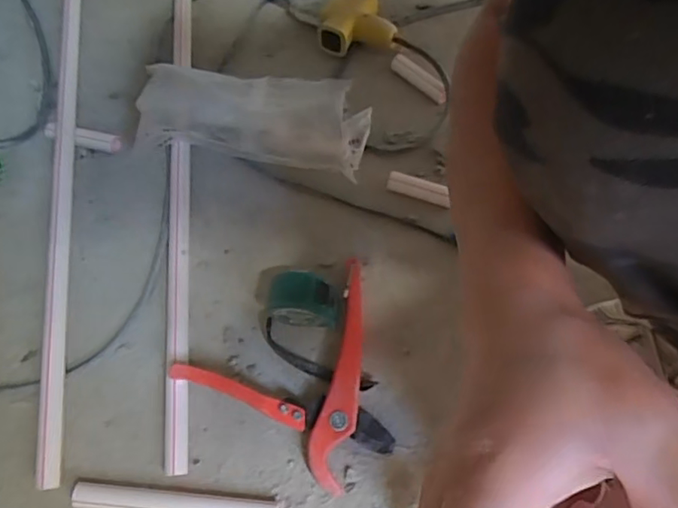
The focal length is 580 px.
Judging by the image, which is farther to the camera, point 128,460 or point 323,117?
point 323,117

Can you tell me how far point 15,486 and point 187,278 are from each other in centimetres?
23.3

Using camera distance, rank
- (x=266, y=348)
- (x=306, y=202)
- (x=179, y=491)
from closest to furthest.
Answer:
1. (x=179, y=491)
2. (x=266, y=348)
3. (x=306, y=202)

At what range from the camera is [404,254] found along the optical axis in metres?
0.59

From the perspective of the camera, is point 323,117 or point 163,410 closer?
point 163,410

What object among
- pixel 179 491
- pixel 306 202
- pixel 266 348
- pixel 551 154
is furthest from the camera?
pixel 306 202

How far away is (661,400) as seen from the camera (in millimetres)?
190

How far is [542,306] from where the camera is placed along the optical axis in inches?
9.19

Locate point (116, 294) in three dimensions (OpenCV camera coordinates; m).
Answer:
(-0.225, 0.041, 0.581)

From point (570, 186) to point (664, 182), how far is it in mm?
27

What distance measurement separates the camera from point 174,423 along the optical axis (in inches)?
20.18

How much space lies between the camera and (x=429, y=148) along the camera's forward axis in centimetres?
63.3

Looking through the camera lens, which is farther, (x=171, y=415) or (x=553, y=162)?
(x=171, y=415)

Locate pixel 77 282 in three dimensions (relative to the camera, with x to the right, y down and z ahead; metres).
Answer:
(-0.265, 0.029, 0.583)

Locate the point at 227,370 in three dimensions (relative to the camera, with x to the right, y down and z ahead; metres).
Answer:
(-0.105, 0.110, 0.542)

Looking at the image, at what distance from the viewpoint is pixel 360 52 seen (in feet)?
2.28

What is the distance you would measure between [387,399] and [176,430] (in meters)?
0.19

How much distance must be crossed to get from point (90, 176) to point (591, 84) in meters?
0.59

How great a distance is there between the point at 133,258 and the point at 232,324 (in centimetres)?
13.3

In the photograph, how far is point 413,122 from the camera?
652mm

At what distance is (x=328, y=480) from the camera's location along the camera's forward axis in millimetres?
487

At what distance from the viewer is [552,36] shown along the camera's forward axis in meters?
0.16

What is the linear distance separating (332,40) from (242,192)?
214 millimetres
